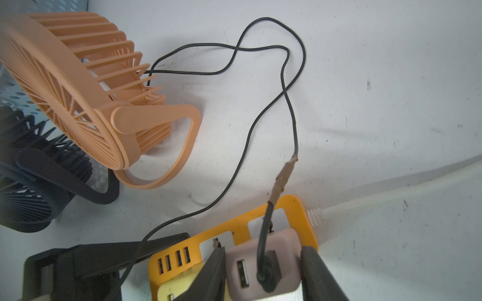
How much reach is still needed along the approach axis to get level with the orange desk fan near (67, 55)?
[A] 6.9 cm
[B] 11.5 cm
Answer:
A
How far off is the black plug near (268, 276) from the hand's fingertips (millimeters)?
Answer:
20 mm
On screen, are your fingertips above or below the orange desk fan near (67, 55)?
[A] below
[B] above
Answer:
A
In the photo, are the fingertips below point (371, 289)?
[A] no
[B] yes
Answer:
A
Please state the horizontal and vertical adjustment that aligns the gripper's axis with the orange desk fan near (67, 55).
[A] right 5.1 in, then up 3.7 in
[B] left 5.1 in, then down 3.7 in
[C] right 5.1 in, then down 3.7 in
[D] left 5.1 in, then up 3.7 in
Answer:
D
